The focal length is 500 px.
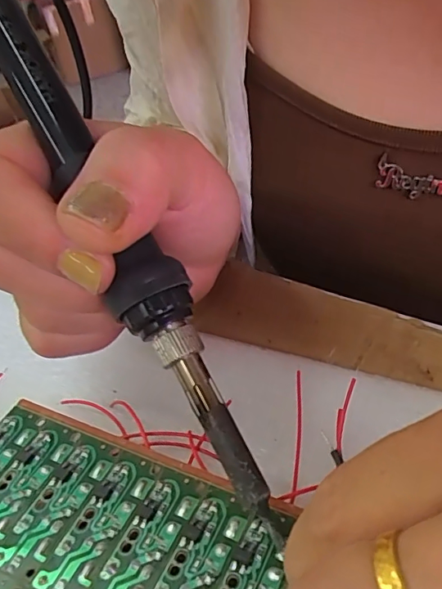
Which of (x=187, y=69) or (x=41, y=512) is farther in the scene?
(x=187, y=69)

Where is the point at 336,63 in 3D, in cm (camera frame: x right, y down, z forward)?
(4.7, -9.3, 20.5)

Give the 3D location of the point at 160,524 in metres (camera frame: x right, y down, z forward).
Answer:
(-0.017, 0.066, 0.140)

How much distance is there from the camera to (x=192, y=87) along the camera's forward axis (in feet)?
0.835

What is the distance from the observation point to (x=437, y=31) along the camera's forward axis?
0.583 feet

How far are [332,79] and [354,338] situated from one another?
0.354ft

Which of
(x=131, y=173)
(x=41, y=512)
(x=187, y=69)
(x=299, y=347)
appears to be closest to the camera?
(x=131, y=173)

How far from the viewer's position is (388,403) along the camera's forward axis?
16.9 centimetres

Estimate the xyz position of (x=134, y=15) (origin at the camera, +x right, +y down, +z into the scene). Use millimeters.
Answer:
(-42, -137, 260)

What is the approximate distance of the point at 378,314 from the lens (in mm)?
215

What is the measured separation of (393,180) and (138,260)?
0.403 ft

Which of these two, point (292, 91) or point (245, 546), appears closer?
point (245, 546)

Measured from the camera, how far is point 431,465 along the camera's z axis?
0.075 meters

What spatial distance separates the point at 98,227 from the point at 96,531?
0.087 m

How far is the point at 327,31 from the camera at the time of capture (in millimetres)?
202

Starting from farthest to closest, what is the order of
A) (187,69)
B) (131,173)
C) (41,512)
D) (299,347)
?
(187,69), (299,347), (41,512), (131,173)

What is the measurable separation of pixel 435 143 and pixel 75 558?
188 mm

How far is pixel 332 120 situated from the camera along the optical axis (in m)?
0.215

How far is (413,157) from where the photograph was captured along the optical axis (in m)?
0.196

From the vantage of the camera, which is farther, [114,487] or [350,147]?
[350,147]

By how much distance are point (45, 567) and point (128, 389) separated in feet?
0.240

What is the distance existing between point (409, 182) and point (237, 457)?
0.444ft

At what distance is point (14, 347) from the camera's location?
0.226m
